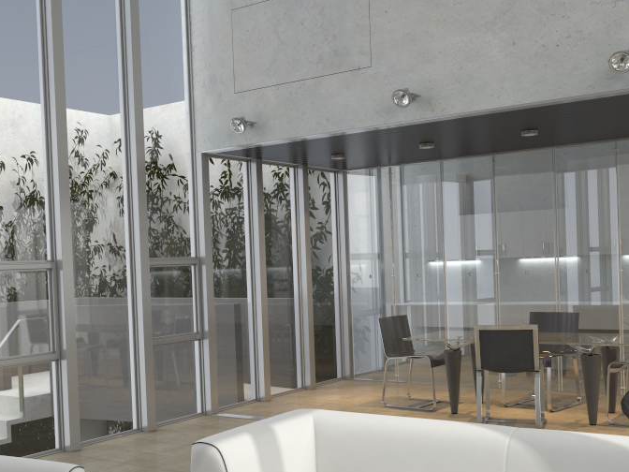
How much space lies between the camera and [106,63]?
24.9 ft

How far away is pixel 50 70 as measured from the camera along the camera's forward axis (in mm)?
6981

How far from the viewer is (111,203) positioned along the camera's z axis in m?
7.55

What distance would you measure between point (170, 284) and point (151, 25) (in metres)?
2.52

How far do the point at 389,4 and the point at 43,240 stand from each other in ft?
11.7

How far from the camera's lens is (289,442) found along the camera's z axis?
164 inches

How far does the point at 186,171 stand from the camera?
27.7 feet

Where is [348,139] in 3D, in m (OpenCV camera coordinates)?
(0.32, -0.92, 8.04)

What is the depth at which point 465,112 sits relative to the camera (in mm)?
6887

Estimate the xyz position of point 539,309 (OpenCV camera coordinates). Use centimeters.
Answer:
(251, 82, 935)

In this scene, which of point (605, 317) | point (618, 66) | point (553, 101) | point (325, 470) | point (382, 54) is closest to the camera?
point (325, 470)

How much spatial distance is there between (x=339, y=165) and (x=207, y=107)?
89.3 inches

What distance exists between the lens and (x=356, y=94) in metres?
7.46

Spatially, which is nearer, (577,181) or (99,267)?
(99,267)

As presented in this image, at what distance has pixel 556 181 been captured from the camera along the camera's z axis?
9.28m

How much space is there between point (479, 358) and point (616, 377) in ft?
4.85

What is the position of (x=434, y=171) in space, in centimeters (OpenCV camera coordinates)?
(144, -76, 1007)

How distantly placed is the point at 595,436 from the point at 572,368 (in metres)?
5.73

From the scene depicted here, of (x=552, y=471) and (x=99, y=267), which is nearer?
(x=552, y=471)

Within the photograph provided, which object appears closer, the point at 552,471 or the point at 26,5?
the point at 552,471

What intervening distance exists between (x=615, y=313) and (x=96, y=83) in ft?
18.8

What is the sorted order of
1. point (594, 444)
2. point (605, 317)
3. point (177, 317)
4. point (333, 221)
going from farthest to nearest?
point (333, 221) → point (605, 317) → point (177, 317) → point (594, 444)

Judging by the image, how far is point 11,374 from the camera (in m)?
6.54
